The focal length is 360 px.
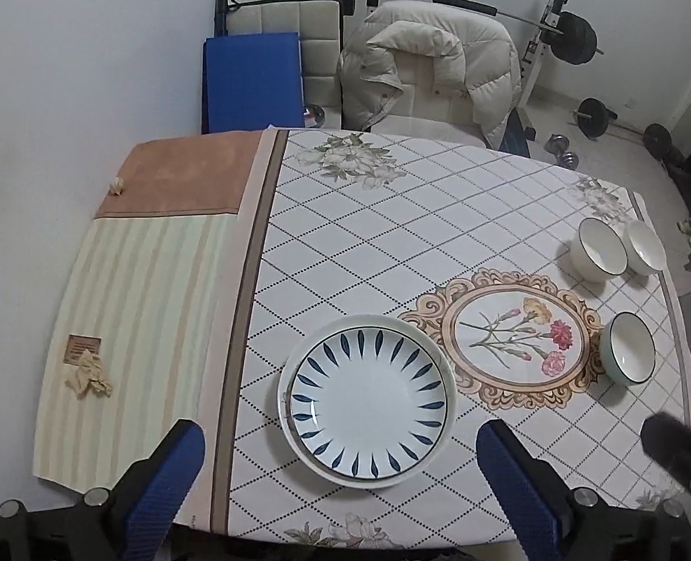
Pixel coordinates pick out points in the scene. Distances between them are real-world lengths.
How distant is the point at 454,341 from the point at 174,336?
1.229ft

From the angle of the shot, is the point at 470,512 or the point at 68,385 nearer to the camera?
the point at 470,512

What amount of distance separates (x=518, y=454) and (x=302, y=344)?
33.3cm

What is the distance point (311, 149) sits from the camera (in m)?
0.604

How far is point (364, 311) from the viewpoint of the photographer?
1.513 feet

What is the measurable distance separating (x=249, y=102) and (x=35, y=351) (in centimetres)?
83.5

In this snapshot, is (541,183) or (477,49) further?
(477,49)

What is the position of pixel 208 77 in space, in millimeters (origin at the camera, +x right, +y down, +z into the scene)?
(-386, -600, 861)

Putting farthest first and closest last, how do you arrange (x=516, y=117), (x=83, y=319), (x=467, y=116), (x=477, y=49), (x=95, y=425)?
(x=516, y=117) → (x=467, y=116) → (x=477, y=49) → (x=83, y=319) → (x=95, y=425)

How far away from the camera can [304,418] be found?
36.4 cm

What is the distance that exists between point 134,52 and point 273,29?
51.4 centimetres

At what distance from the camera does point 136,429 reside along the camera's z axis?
37.7 centimetres

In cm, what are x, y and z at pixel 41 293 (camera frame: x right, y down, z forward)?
(-47.7, 0.3, 41.1)

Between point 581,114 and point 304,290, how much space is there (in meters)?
2.381

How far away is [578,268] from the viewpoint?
1.608ft

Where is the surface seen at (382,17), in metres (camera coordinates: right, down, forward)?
(0.111, -0.775, 0.832)

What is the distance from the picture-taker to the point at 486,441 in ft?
0.324

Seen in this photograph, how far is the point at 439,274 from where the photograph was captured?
0.490 m

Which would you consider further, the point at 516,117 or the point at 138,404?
the point at 516,117

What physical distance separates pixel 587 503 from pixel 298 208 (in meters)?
0.524

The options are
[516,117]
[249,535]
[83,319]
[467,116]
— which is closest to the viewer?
[249,535]

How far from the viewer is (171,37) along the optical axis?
647mm

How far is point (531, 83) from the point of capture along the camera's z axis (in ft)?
5.496
